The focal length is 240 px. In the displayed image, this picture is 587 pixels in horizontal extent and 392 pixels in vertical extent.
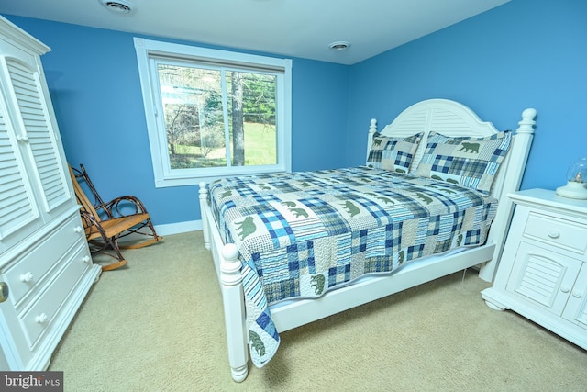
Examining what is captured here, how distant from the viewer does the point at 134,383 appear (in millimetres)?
1163

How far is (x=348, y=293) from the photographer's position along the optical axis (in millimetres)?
1324

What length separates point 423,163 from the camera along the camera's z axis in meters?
2.23

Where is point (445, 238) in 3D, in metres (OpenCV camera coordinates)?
(1.01, 0.28, 1.58)

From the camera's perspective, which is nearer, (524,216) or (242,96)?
(524,216)

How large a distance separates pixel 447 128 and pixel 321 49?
5.45 feet

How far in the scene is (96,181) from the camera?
247 centimetres

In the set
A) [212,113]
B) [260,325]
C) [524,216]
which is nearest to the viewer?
[260,325]

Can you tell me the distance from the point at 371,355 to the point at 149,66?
3164 mm

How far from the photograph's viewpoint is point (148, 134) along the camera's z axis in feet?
8.44

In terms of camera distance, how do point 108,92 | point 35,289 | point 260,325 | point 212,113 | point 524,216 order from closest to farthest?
point 260,325
point 35,289
point 524,216
point 108,92
point 212,113

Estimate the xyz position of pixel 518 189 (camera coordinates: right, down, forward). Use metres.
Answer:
(1.73, -0.05, 1.83)

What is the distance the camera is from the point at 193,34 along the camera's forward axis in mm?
2381

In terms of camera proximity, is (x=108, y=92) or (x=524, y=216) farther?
(x=108, y=92)

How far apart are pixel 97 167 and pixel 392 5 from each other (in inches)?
122

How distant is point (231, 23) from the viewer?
2160mm

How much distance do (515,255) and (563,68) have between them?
130 cm

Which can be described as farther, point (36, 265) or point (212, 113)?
point (212, 113)

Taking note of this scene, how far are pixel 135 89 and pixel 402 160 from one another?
285cm

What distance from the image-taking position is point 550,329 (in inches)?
55.4

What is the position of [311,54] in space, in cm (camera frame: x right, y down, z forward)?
(23, -178, 299)

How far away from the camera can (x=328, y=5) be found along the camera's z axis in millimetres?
1872

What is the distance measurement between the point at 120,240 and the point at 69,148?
106 centimetres
